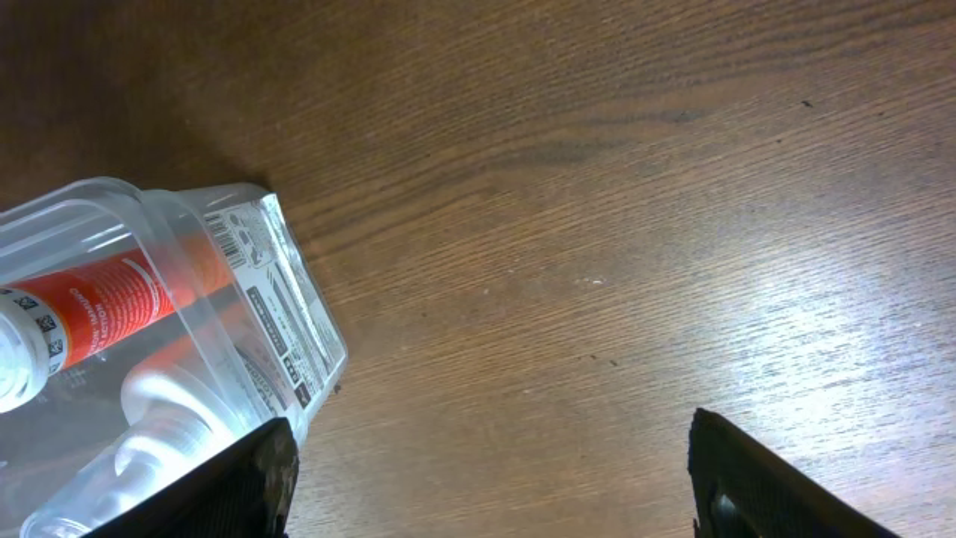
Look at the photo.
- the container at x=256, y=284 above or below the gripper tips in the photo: above
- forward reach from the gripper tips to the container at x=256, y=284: 10.9 cm
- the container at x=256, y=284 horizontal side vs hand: left
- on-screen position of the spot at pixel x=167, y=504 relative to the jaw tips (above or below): below
